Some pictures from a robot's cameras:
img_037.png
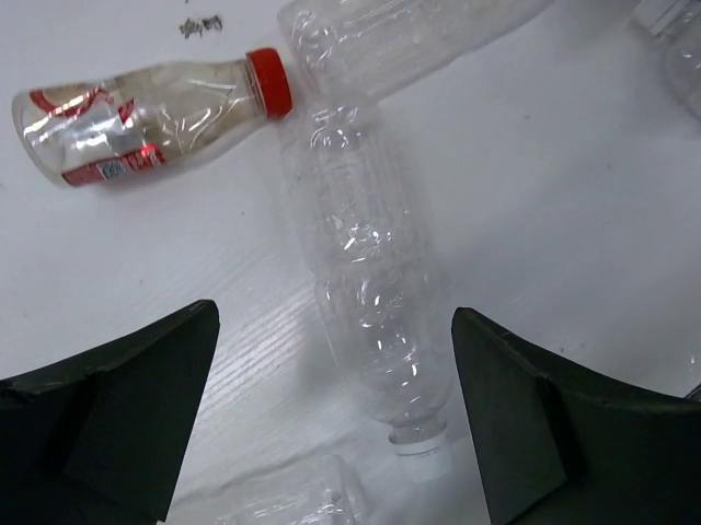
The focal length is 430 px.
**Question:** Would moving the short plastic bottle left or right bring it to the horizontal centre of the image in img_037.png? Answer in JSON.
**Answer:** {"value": "right"}

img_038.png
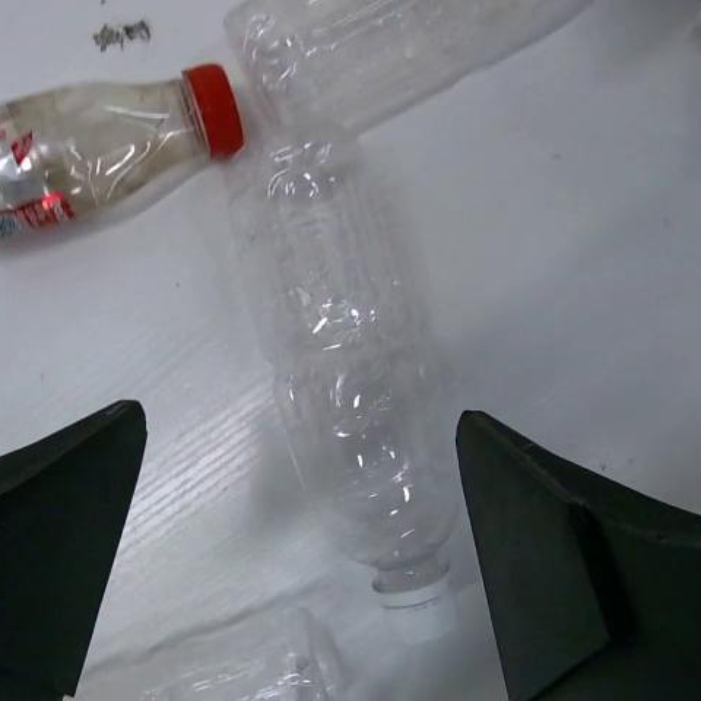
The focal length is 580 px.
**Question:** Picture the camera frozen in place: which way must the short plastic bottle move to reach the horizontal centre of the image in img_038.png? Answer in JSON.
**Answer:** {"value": "right"}

